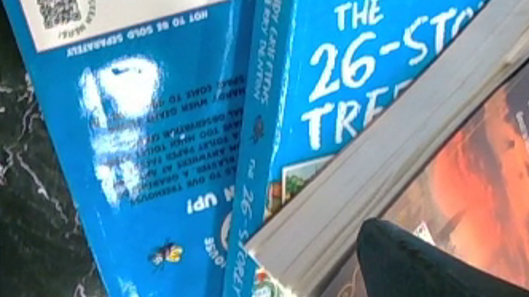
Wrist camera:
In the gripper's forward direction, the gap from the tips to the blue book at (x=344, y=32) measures 7 cm.
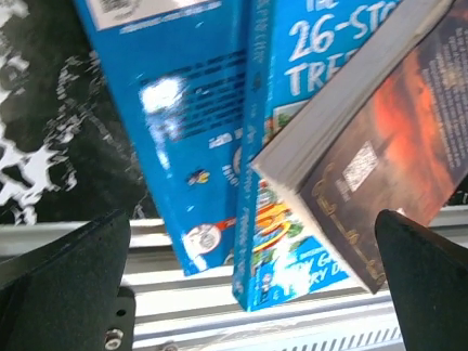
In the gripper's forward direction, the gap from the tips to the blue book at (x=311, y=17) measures 10 cm.
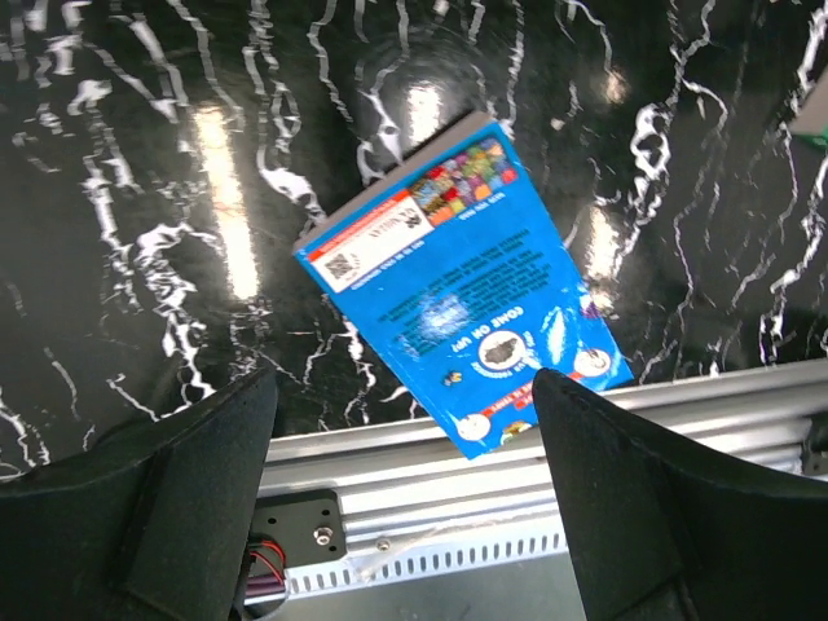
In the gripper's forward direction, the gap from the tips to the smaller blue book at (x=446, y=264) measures 13 cm.
